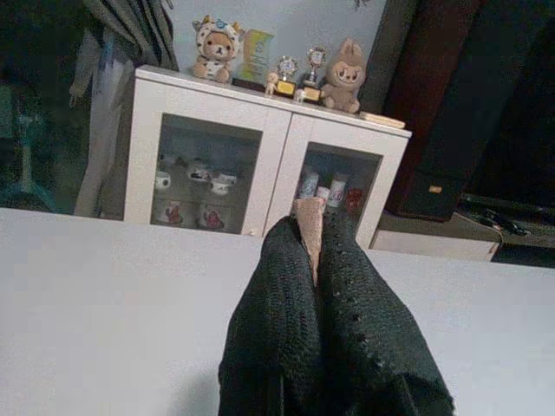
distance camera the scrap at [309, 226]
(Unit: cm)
8.1 cm
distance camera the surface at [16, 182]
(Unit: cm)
113.8 cm
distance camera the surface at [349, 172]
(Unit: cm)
105.2 cm
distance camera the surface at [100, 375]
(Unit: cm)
25.2 cm
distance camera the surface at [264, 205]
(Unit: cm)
95.3 cm
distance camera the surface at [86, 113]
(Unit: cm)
110.3 cm
